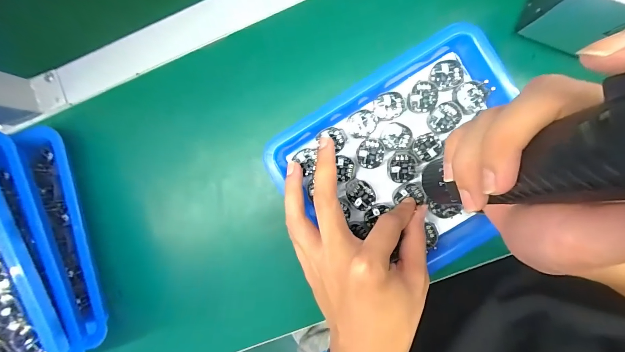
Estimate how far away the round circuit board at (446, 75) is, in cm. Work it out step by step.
Opposite edges: (429, 75), (464, 75)
True size ≈ 3.0 cm
Size in pixels = 464 - 429 = 35 px
Focal length ≈ 310 px
Depth = focal length · true size / size in pixels = 310 · 3.0 / 35 = 26.6 cm
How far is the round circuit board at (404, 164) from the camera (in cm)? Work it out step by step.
Opposite edges: (402, 150), (402, 183)
True size ≈ 2.9 cm
Size in pixels = 183 - 150 = 33 px
Depth = focal length · true size / size in pixels = 310 · 2.9 / 33 = 27.2 cm
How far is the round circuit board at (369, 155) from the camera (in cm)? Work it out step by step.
Opposite edges: (370, 138), (370, 168)
True size ≈ 2.8 cm
Size in pixels = 168 - 138 = 30 px
Depth = focal length · true size / size in pixels = 310 · 2.8 / 30 = 28.9 cm
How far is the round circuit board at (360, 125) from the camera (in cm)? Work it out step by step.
Opposite edges: (346, 123), (377, 123)
True size ≈ 2.8 cm
Size in pixels = 377 - 346 = 31 px
Depth = focal length · true size / size in pixels = 310 · 2.8 / 31 = 28.0 cm
